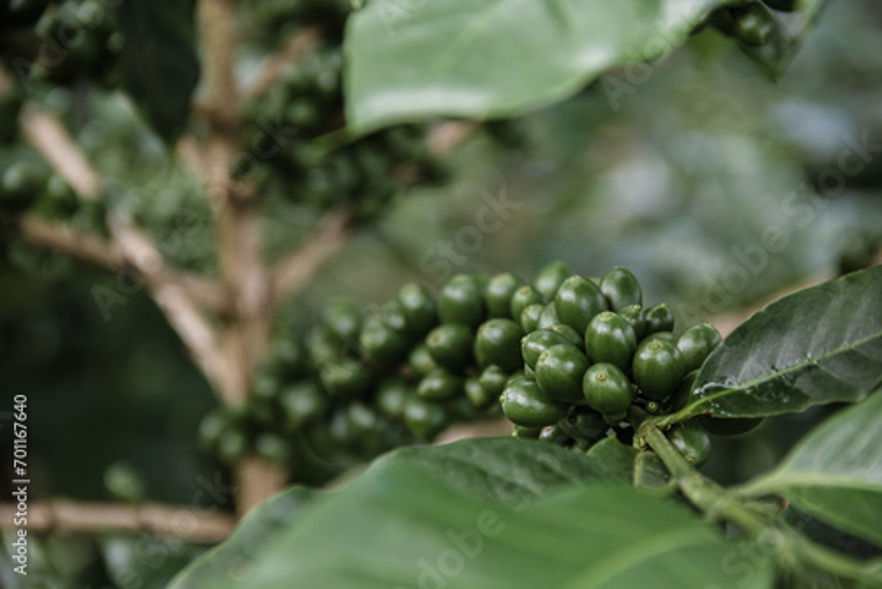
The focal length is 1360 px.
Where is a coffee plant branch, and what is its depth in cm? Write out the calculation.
Pixel: (124, 246)
Opposite edges: (22, 115), (219, 390)
Apparent size = sqrt((219 - 22)**2 + (390 - 115)**2) = 338 px
True size ~ 12.7 cm
Distance = focal length * true size / apparent size = 1360 * 12.7 / 338 = 51.1 cm
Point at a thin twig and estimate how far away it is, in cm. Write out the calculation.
Pixel: (115, 260)
Opposite edges: (18, 221), (228, 302)
Apparent size = sqrt((228 - 18)**2 + (302 - 221)**2) = 225 px
True size ~ 8.2 cm
Distance = focal length * true size / apparent size = 1360 * 8.2 / 225 = 49.6 cm
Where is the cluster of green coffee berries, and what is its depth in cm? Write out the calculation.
Pixel: (376, 376)
Opposite edges: (203, 443), (517, 330)
Apparent size = sqrt((517 - 203)**2 + (443 - 330)**2) = 334 px
True size ~ 11.1 cm
Distance = focal length * true size / apparent size = 1360 * 11.1 / 334 = 45.2 cm
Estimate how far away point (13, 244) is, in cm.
48.6
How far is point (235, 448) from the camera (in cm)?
49.7
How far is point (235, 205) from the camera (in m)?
0.518
